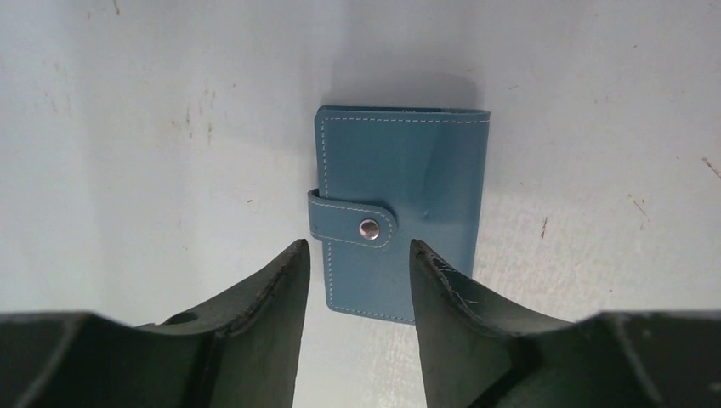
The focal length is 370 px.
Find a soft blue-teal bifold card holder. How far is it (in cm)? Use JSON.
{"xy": [401, 155], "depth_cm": 15.7}
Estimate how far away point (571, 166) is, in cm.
15.9
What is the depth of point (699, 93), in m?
0.14
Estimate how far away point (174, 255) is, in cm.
23.1
